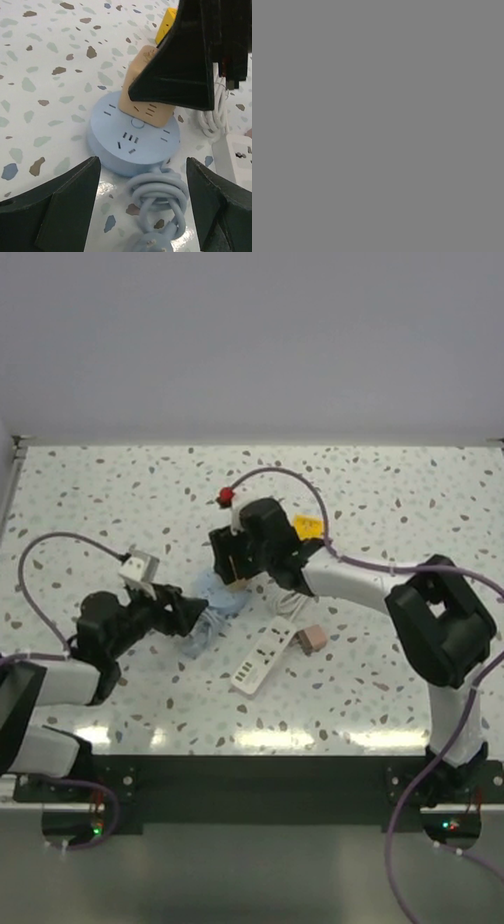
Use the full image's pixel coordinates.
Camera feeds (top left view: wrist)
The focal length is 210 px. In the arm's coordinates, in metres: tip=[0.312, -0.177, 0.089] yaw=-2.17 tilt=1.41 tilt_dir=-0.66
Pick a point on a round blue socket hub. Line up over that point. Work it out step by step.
Round blue socket hub: pixel (135, 138)
Where the gripper would land: (124, 184)
Offset right in the image ≈ 0.005 m
Offset up in the image ≈ 0.041 m
Image right, in the arm's axes = (cos(yaw), sin(yaw)) = (cos(-2.17), sin(-2.17)) = (-0.564, -0.826)
Image up, in the arm's axes = (-sin(yaw), cos(yaw)) = (0.826, -0.564)
Move = offset right × image right + offset up × image up = 0.005 × (-0.564, -0.826) + 0.041 × (0.826, -0.564) = (0.031, -0.027) m
New position = tip + move = (0.312, -0.177) + (0.031, -0.027) = (0.343, -0.204) m
Length of the move = √(0.031² + (-0.027)²) = 0.041 m
Lined up already (within 0.02 m)? 0.041 ≥ 0.02, so no
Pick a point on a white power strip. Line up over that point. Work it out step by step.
White power strip: pixel (240, 158)
Where the gripper would land: (124, 184)
Offset right in the image ≈ 0.145 m
Offset up in the image ≈ 0.045 m
Image right, in the arm's axes = (cos(yaw), sin(yaw)) = (cos(-2.17), sin(-2.17)) = (-0.564, -0.826)
Image up, in the arm's axes = (-sin(yaw), cos(yaw)) = (0.826, -0.564)
Move = offset right × image right + offset up × image up = 0.145 × (-0.564, -0.826) + 0.045 × (0.826, -0.564) = (-0.045, -0.145) m
New position = tip + move = (0.312, -0.177) + (-0.045, -0.145) = (0.267, -0.322) m
Length of the move = √((-0.045)² + (-0.145)²) = 0.152 m
Lined up already (within 0.02 m)? 0.152 ≥ 0.02, so no
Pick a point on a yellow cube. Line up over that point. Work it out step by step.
Yellow cube: pixel (166, 23)
Where the gripper would land: (124, 184)
Offset right in the image ≈ 0.045 m
Offset up in the image ≈ 0.253 m
Image right, in the arm's axes = (cos(yaw), sin(yaw)) = (cos(-2.17), sin(-2.17)) = (-0.564, -0.826)
Image up, in the arm's axes = (-sin(yaw), cos(yaw)) = (0.826, -0.564)
Move = offset right × image right + offset up × image up = 0.045 × (-0.564, -0.826) + 0.253 × (0.826, -0.564) = (0.184, -0.180) m
New position = tip + move = (0.312, -0.177) + (0.184, -0.180) = (0.496, -0.357) m
Length of the move = √(0.184² + (-0.180)²) = 0.257 m
Lined up already (within 0.02 m)? 0.257 ≥ 0.02, so no
